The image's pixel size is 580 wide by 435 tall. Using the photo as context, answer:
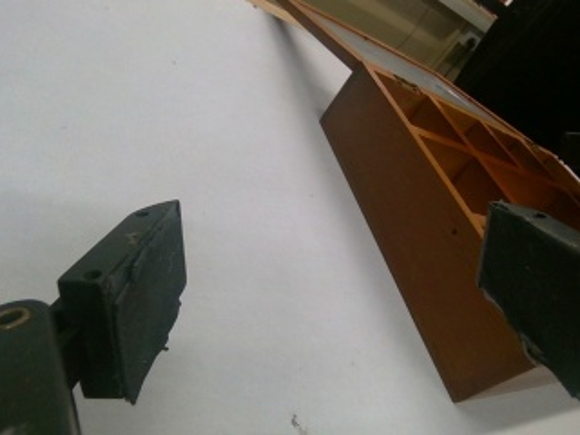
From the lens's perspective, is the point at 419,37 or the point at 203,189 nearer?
the point at 203,189

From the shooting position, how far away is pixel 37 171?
140 millimetres

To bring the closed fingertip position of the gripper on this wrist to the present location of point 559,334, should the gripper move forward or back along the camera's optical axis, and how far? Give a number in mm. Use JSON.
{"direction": "back", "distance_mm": 37}

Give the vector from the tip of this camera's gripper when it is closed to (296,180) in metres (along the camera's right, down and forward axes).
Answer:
(-0.007, -0.023, 0.114)

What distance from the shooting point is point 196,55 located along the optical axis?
26.7cm

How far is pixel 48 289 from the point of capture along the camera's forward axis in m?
0.114

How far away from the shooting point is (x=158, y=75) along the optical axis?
22.4 cm

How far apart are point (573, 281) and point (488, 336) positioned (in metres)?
0.101

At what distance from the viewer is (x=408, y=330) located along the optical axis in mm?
186

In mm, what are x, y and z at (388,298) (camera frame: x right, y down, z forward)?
(49, 40, 196)

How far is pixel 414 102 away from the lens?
277mm

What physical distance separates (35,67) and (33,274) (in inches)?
4.33

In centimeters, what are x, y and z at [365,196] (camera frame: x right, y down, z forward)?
(4.5, -1.3, 23.7)

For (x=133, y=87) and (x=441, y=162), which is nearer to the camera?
(x=133, y=87)

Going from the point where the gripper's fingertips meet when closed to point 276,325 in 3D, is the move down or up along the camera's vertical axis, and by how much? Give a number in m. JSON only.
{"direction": "down", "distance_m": 0.039}

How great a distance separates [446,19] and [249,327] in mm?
1460

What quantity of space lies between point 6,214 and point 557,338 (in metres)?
0.151

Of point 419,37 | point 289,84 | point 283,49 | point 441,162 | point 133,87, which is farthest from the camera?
point 419,37

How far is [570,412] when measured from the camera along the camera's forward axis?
211mm

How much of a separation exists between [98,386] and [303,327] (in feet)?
0.317

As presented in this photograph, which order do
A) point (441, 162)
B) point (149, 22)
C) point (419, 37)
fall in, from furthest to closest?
1. point (419, 37)
2. point (149, 22)
3. point (441, 162)

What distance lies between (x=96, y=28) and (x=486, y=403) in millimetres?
284

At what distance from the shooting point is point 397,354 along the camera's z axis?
0.564 ft

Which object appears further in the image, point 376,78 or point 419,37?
point 419,37

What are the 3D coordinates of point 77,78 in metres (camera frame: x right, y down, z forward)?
(-0.100, -0.065, 0.185)

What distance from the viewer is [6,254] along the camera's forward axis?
0.115 m

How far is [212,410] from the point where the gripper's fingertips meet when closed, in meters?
0.064
